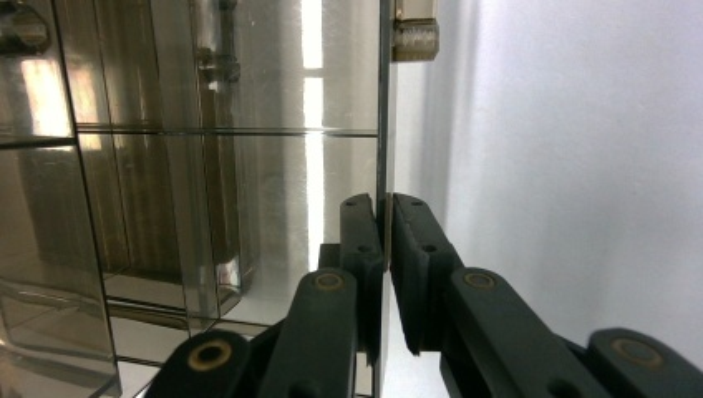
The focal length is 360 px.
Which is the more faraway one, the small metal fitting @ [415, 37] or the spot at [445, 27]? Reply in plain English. The spot at [445, 27], I'd say.
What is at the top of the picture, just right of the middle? It is a small, shiny metal fitting.
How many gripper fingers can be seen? There are two gripper fingers.
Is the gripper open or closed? It is almost fully closed, with only a thin edge between its tips.
